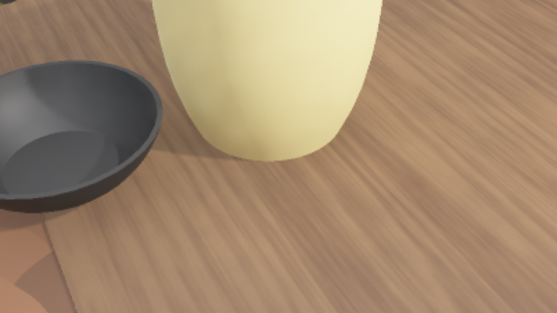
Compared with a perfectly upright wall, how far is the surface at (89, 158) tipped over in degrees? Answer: 90
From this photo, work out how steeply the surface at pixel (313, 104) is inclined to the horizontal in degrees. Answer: 80
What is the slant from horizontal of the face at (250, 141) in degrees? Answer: 72
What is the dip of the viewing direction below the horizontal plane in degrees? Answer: 40
